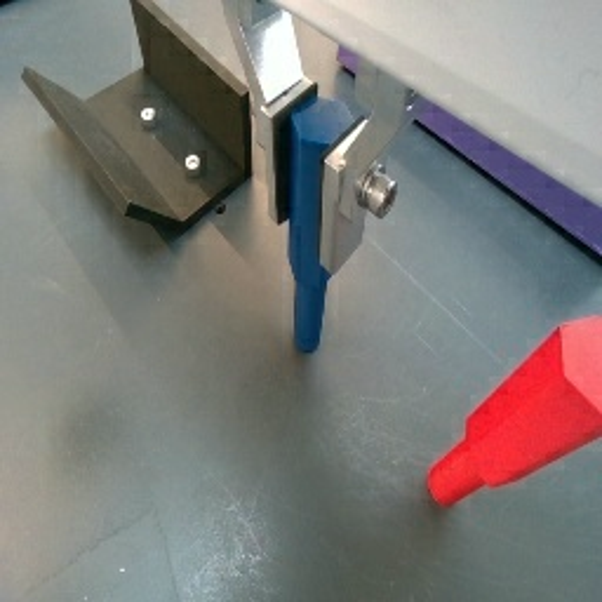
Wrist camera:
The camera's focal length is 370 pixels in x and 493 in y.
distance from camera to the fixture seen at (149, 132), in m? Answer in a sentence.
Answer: The fixture seen at (149, 132) lies at roughly 0.256 m from the camera.
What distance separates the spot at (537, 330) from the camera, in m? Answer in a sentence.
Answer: Relative to the camera, the spot at (537, 330) sits at a depth of 0.212 m.
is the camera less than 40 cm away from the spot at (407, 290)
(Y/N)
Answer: Y
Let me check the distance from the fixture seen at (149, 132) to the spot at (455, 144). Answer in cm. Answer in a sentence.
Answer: The distance separating the fixture seen at (149, 132) and the spot at (455, 144) is roughly 22.0 cm.
